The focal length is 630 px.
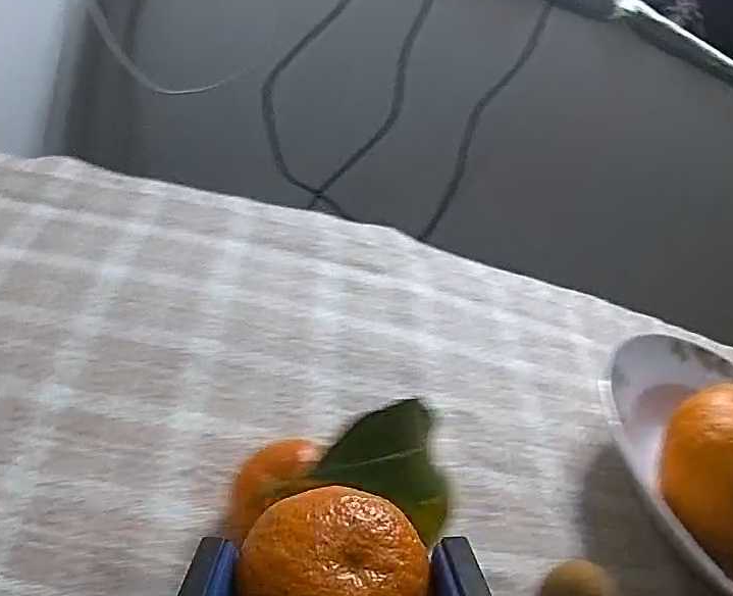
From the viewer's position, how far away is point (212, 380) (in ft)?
0.745

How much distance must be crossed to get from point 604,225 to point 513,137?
0.507 ft

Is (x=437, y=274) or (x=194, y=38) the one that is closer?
(x=437, y=274)

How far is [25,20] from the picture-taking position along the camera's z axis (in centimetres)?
36.1

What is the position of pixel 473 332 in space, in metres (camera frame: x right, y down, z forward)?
(0.053, 0.016, 0.310)

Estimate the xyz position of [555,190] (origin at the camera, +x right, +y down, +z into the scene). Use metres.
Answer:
(0.201, -0.119, 0.648)

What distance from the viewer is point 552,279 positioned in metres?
0.712

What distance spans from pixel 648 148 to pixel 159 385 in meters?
0.590

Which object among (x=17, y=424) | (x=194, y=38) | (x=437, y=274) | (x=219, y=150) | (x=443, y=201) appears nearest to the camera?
(x=17, y=424)

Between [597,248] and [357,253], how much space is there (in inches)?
17.77

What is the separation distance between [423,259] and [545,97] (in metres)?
0.329

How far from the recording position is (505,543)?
0.208 m

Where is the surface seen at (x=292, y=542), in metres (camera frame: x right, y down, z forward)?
(-0.013, 0.042, 0.103)

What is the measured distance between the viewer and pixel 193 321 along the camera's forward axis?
0.249 metres

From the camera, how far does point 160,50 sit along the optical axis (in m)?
0.546

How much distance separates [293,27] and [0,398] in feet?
1.469

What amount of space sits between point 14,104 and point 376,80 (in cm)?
31.6

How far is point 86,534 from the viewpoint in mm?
159

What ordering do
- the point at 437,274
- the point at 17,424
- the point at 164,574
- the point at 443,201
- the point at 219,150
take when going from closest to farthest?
the point at 164,574 < the point at 17,424 < the point at 437,274 < the point at 219,150 < the point at 443,201

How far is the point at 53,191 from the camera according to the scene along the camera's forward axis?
293 millimetres

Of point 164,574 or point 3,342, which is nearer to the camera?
point 164,574

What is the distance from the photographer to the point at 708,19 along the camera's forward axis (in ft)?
3.784

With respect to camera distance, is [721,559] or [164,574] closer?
[164,574]
